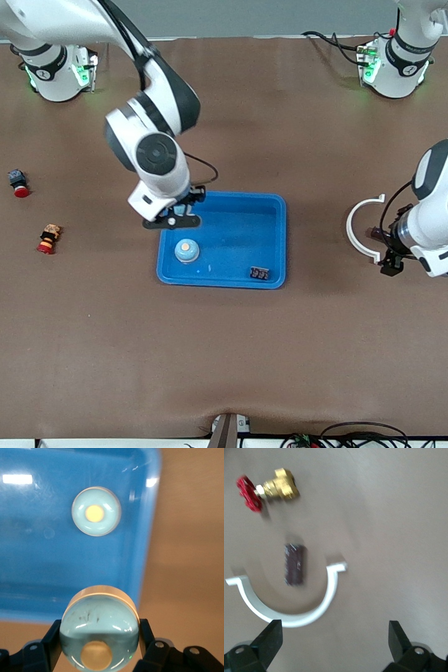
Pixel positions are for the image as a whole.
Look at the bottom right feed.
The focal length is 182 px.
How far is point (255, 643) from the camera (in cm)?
11.6
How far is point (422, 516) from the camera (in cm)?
26.2
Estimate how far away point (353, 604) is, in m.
0.300
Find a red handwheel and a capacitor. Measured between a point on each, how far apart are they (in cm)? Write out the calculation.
Red handwheel: at (255, 502), depth ≈ 25.9 cm
Capacitor: at (294, 564), depth ≈ 27.6 cm
Offset across the image ≈ 10.3 cm
Depth offset = 27.6 - 25.9 = 1.7 cm
Straight-line distance = sqrt(offset across the image^2 + depth offset^2) = sqrt(10.3^2 + 1.7^2) = 10.4 cm
